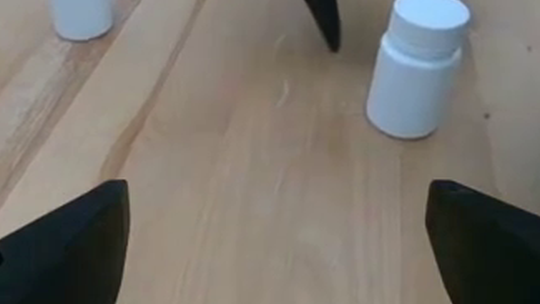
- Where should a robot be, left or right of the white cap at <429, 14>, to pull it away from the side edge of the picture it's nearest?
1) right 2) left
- 2
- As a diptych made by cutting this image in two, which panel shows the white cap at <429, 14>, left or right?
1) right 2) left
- 1
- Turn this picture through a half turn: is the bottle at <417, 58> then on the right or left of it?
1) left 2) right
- 1
